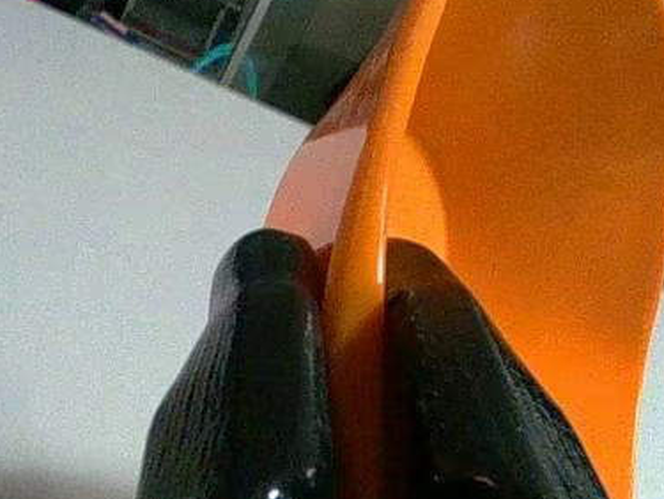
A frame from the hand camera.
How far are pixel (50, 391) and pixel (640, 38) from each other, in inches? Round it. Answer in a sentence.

I'd say 9 inches.

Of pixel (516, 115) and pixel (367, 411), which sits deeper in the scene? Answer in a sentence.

It would be pixel (516, 115).

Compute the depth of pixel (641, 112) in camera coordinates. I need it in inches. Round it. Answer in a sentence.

It's 8 inches away.

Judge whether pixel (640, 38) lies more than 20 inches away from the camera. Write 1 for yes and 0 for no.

0

